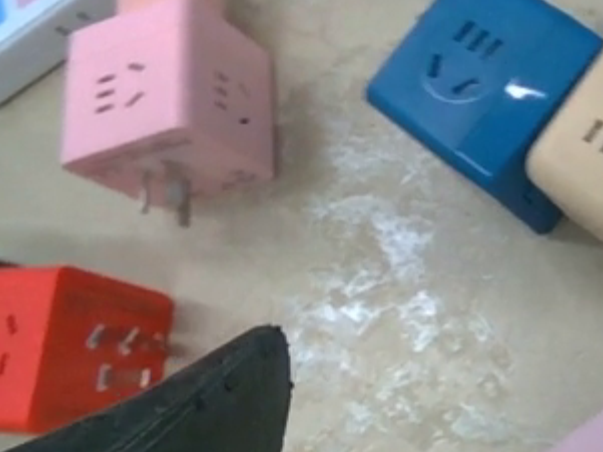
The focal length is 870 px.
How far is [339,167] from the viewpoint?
357 mm

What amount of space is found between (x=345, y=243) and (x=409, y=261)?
3.0 centimetres

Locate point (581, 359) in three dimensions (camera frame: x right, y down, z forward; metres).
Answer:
(0.093, 0.045, 0.280)

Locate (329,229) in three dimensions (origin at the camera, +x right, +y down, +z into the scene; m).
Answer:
(0.012, 0.001, 0.351)

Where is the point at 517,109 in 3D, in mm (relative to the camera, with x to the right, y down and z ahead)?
(64, -35, 253)

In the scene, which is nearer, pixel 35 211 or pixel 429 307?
pixel 429 307

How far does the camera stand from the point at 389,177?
342mm

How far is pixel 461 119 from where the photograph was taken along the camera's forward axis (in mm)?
262

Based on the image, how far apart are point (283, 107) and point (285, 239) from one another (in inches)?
2.34

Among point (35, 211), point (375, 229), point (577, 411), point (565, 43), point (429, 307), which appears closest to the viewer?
point (565, 43)

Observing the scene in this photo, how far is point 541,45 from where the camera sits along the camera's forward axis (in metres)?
0.255

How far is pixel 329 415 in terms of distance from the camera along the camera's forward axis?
32.8 cm

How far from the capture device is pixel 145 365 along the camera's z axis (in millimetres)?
366

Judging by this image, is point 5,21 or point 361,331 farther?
point 5,21

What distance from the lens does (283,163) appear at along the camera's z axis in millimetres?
373

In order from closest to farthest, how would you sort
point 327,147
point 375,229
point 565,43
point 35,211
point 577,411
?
1. point 565,43
2. point 577,411
3. point 375,229
4. point 327,147
5. point 35,211

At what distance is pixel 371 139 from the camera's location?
35.2 cm

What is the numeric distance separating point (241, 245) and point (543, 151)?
160mm

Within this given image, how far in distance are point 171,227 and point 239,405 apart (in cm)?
27.6

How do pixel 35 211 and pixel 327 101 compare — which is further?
pixel 35 211

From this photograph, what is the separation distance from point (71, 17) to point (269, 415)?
34.5 centimetres

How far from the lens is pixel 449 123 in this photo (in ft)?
0.866

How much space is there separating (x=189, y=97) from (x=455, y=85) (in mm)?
109
